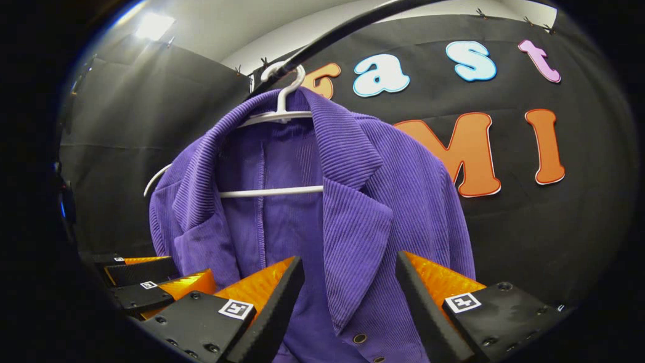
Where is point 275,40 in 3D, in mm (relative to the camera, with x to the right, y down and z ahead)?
(-513, -1520, 1406)

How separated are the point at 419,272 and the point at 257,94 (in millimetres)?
329

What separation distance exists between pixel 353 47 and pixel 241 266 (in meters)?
1.07

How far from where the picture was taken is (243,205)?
0.24 meters

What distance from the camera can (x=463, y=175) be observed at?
541mm

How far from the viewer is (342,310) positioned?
0.16 metres

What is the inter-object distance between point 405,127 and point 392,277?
59.4cm

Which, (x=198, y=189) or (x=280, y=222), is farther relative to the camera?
(x=280, y=222)

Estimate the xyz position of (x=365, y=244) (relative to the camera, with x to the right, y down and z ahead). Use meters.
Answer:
(0.039, 0.070, 0.177)

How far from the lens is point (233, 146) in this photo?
0.23 m

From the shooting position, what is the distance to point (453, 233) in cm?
20.0

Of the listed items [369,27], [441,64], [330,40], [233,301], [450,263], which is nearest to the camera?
[233,301]

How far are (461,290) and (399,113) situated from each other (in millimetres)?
703

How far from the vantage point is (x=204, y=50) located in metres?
1.47

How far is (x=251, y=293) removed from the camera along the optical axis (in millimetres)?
93

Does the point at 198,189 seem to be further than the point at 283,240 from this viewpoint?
No

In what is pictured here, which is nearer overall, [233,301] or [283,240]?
[233,301]

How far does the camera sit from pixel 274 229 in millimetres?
238

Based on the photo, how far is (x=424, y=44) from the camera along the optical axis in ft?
1.95

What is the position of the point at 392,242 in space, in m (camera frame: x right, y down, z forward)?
(0.076, 0.077, 0.198)

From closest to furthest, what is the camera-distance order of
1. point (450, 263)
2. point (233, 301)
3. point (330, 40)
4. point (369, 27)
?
point (233, 301), point (330, 40), point (450, 263), point (369, 27)

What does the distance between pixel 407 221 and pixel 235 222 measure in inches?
8.50

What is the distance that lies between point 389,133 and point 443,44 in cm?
83.5
